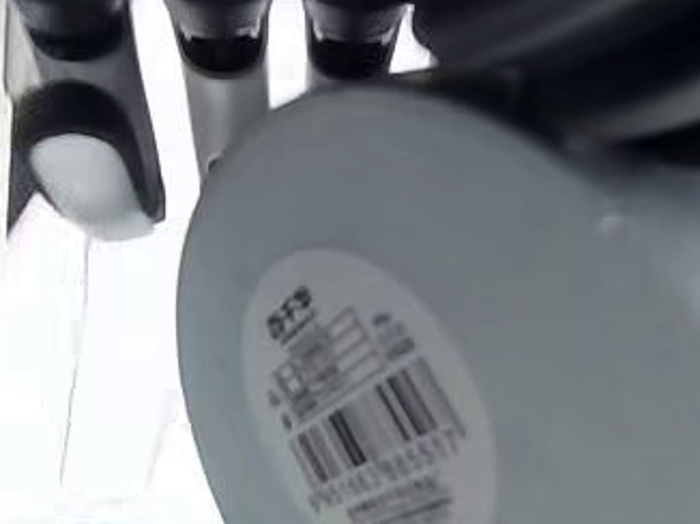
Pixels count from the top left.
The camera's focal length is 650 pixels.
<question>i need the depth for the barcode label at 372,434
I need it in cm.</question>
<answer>I'd estimate 9.7 centimeters.</answer>
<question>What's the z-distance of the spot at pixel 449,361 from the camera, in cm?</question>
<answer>8.4 centimeters or so.</answer>
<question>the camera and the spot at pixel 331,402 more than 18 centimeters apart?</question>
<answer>no</answer>
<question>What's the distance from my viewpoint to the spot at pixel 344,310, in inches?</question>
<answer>Looks like 3.8 inches.</answer>
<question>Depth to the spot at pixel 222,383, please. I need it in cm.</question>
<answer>12.4 centimeters or so.</answer>
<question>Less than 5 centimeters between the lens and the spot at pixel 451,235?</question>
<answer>no</answer>
